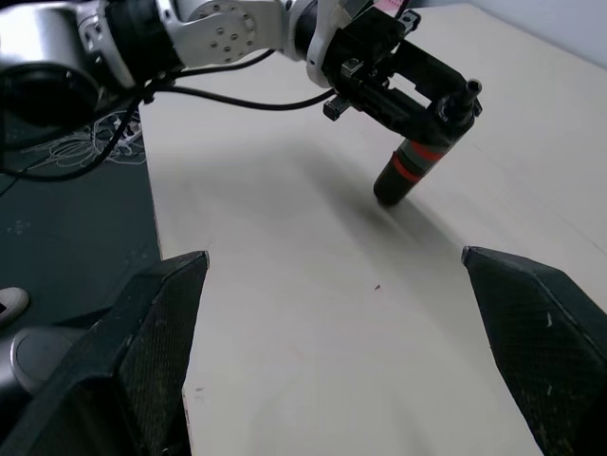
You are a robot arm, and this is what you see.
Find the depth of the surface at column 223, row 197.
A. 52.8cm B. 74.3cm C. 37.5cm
C. 37.5cm

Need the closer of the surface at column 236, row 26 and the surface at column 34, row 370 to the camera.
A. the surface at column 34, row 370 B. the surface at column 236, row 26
B. the surface at column 236, row 26

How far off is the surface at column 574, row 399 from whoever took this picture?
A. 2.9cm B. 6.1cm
B. 6.1cm

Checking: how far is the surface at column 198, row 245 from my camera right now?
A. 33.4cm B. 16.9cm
A. 33.4cm

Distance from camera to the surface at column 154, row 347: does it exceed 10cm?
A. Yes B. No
B. No

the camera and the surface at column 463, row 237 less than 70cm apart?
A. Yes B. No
A. Yes

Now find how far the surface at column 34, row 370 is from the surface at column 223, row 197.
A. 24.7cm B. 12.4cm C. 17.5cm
A. 24.7cm

